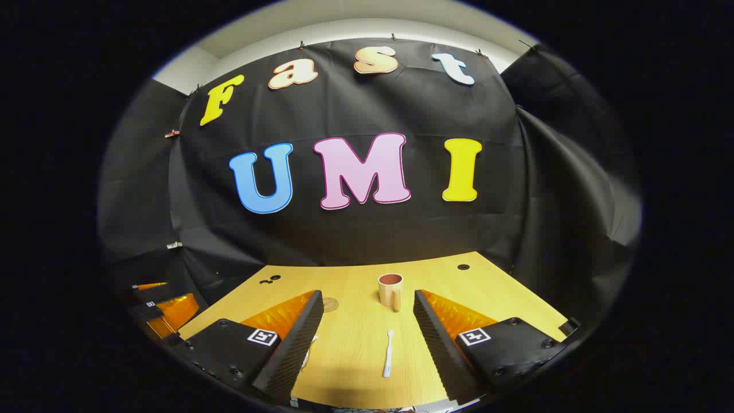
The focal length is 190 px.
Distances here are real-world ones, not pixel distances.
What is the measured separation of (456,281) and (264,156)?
93.1cm

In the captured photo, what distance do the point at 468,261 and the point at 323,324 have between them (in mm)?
662

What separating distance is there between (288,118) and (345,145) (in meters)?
0.284

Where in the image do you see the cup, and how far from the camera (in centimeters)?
(390, 289), 50.0 centimeters

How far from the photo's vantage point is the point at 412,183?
28.27 inches

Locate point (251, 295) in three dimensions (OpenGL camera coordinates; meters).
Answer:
(-0.484, -0.396, -0.582)

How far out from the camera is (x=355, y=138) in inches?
25.87

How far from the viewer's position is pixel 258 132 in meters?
0.611

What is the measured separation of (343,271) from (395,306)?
38.1 centimetres

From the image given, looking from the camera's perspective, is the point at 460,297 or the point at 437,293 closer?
the point at 460,297

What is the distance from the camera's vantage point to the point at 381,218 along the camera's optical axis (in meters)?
0.756

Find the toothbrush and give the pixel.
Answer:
(389, 354)

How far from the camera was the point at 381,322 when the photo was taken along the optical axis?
43.5 cm

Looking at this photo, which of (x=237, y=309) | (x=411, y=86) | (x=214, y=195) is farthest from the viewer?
(x=214, y=195)

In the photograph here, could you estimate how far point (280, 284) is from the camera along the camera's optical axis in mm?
693

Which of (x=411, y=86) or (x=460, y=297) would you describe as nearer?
(x=460, y=297)

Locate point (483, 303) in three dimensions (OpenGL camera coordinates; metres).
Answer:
(0.355, -0.320, -0.413)

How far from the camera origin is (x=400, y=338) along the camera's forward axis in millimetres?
359

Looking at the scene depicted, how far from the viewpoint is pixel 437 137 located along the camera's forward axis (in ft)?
2.190
